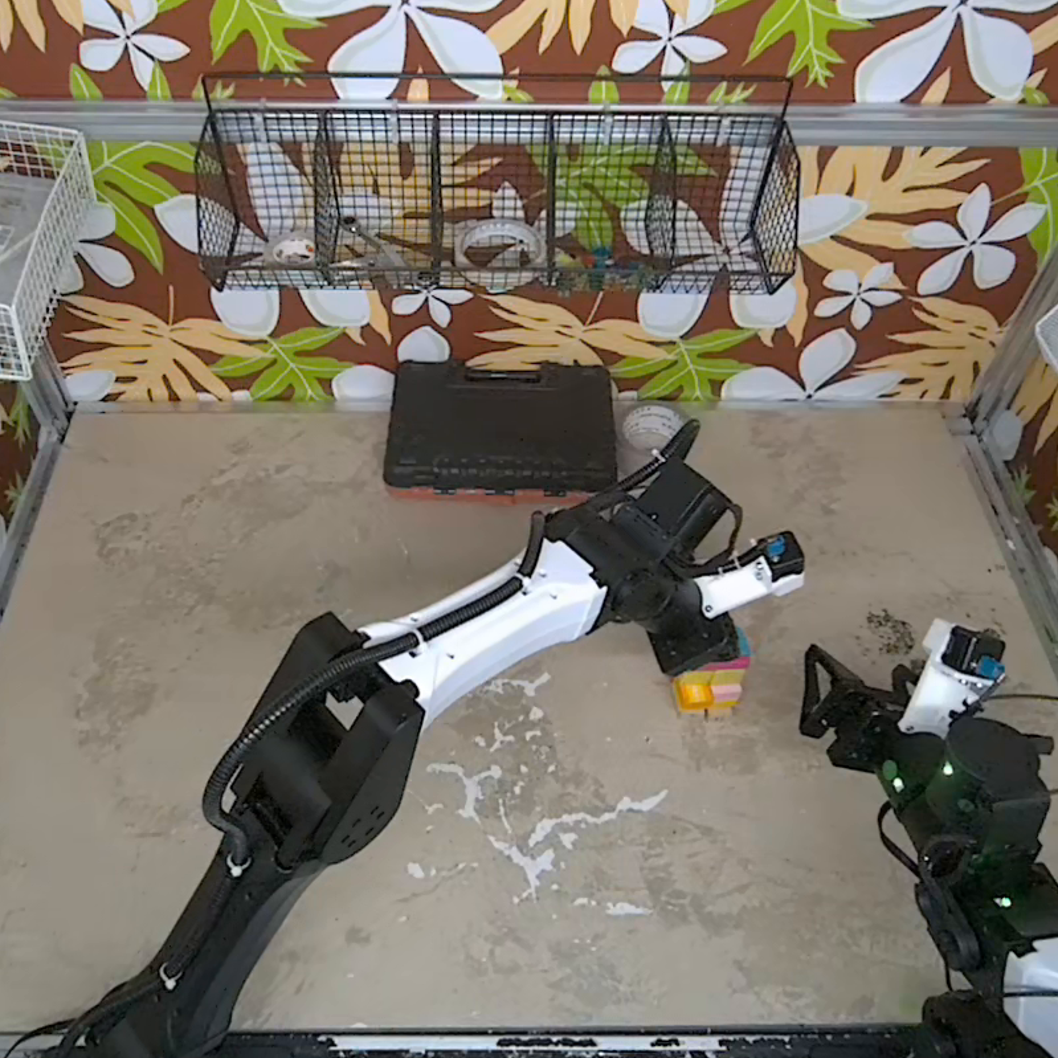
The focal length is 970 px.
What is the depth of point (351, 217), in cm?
100.9
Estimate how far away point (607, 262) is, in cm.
98.0
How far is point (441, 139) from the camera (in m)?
0.95
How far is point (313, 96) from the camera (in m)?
0.94
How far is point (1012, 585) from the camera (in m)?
1.07
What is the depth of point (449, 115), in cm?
92.4
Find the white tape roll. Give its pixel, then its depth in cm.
(494, 242), 100.8 cm
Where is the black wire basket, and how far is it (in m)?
(330, 180), 0.988 m
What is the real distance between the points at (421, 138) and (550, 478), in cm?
38.4
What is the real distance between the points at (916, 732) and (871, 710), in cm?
3.9
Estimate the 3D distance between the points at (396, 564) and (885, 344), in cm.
65.7
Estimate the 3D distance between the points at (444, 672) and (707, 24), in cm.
66.7
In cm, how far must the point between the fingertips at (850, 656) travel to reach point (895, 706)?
10.3
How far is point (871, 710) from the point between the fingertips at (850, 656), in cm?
10.8
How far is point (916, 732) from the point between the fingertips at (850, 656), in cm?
11.0
